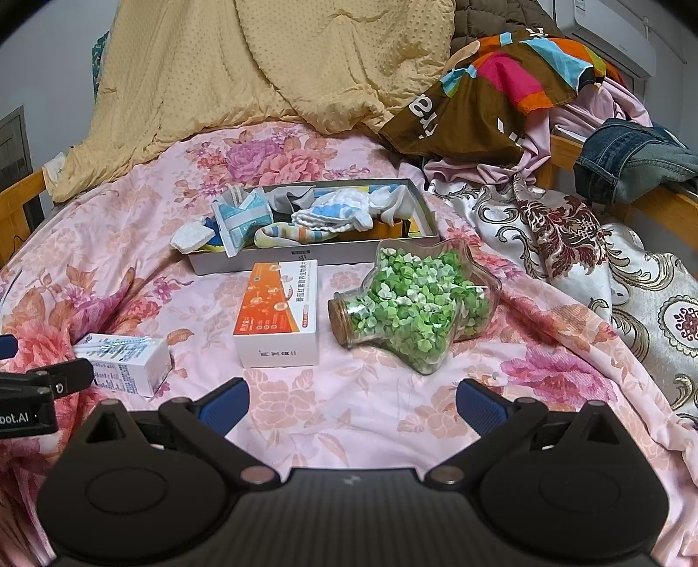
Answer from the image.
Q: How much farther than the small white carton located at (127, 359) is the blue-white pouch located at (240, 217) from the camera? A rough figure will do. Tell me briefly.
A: 15 centimeters farther.
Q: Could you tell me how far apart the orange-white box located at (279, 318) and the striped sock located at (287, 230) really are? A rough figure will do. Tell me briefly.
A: Best guess: 17 centimeters.
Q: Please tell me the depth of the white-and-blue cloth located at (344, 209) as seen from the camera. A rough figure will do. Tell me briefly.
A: Close to 42 centimeters.
